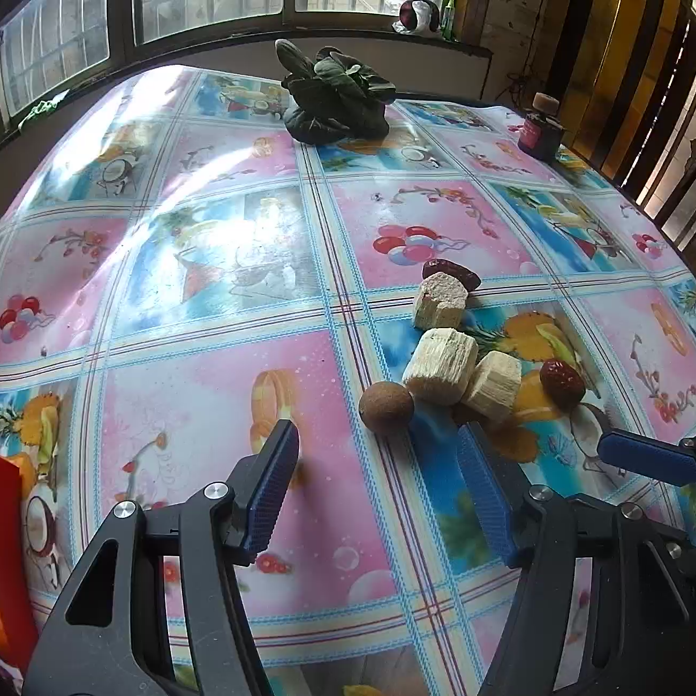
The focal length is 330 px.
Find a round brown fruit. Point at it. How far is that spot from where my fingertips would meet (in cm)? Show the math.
Where the fingertips would meet: at (376, 436), depth ~ 13.1 cm
Round brown fruit: at (386, 408), depth ~ 12.4 cm
Forward = object depth - fingertip depth = 12.4 - 13.1 = -0.7 cm
Right of the fingertips ~ 0.4 cm
Down from the fingertips ~ -1.2 cm
Distance = sqrt(forward**2 + right**2 + down**2) = sqrt((-0.7)**2 + 0.4**2 + (-1.2)**2) = 1.4 cm
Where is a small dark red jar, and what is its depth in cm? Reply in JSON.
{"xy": [539, 131], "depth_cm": 32.3}
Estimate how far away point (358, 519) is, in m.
0.116
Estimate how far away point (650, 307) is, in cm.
21.1
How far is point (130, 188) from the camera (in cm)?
20.4
